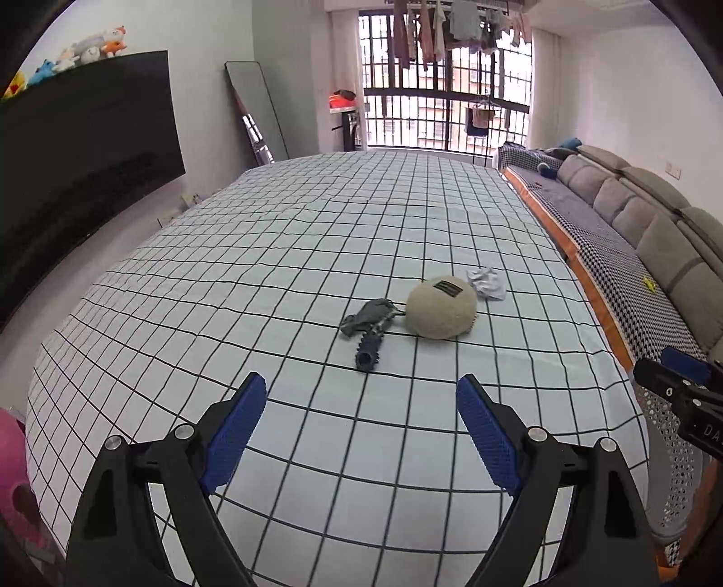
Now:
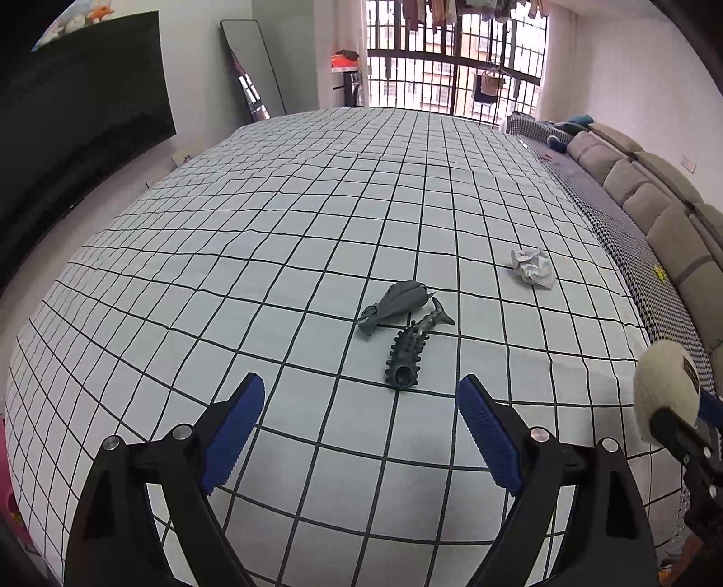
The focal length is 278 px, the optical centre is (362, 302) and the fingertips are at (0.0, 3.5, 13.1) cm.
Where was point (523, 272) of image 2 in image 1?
[476, 287]
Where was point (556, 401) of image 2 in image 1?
[499, 383]
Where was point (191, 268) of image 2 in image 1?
[213, 292]
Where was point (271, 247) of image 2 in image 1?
[277, 277]
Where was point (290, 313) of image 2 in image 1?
[291, 323]
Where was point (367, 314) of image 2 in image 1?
[346, 321]
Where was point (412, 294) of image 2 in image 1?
[381, 307]
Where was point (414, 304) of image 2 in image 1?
[381, 313]
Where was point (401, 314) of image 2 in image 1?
[373, 322]
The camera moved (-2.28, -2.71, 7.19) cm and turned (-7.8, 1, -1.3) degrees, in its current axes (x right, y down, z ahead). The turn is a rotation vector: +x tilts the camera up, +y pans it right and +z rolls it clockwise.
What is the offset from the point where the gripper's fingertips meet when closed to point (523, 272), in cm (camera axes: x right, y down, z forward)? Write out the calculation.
In image 1: (476, 287)
Lens distortion: too large to triangulate
Depth ≈ 22.1 cm
Right of the camera ≈ 14.7 cm
Down from the camera ≈ -2.8 cm
Offset = (right, down, depth) − fingertips = (14.7, -2.8, 22.1) − (0.0, 3.5, 13.1) = (14.7, -6.3, 9.0) cm
Is that point where the fingertips would close? no
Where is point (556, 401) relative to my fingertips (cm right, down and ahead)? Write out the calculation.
In image 1: (499, 383)
Lens distortion: too large to triangulate
Depth ≈ 15.5 cm
Right of the camera ≈ 14.0 cm
Down from the camera ≈ 7.1 cm
Offset = (right, down, depth) − fingertips = (14.0, 7.1, 15.5) − (0.0, 3.5, 13.1) = (14.0, 3.6, 2.4) cm
Is that point where the fingertips would close? no
